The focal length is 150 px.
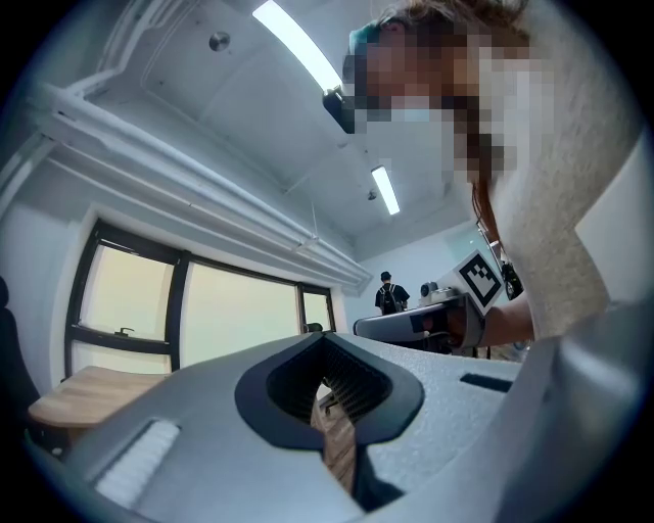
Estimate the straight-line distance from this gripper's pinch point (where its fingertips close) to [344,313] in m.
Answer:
2.979

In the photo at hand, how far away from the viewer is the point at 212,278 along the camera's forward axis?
144.4 centimetres

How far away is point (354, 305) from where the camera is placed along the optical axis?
3.383 m

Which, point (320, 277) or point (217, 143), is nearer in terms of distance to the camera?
point (217, 143)

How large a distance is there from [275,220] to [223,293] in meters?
1.001

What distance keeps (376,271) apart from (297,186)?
257.4 centimetres

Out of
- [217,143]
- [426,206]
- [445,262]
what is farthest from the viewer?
[426,206]

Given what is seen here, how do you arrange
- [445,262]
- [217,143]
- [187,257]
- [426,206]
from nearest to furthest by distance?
[187,257] → [217,143] → [445,262] → [426,206]

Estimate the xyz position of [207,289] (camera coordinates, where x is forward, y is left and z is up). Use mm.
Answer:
(1365, 1220, -329)

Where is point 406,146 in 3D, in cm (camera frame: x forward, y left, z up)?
(204.3, -133.3, 184.1)

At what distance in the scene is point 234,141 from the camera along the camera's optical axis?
5.392 feet

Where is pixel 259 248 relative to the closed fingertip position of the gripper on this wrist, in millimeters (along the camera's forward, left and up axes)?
(1622, 787, 164)

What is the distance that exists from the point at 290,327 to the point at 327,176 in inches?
98.27

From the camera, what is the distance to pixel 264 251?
1.790 m

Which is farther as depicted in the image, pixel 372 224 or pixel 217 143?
pixel 372 224

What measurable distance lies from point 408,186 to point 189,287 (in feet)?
12.622

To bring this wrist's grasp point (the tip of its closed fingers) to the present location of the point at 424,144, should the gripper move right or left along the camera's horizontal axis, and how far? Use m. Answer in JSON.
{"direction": "right", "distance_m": 1.665}

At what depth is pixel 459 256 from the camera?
2.604 m

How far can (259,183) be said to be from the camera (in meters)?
1.983

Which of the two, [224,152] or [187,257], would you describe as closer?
[187,257]

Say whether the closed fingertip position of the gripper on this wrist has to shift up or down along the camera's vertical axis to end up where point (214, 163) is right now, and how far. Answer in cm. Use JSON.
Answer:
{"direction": "up", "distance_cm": 114.7}

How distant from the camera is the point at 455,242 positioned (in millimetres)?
2722

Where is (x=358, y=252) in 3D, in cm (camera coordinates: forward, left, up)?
(404.2, -87.6, 14.1)

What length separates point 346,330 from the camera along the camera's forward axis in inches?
107.34

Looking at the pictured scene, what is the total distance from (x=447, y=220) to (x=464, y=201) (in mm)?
600

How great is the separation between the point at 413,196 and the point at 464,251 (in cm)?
161.9

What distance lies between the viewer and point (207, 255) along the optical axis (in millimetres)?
1377
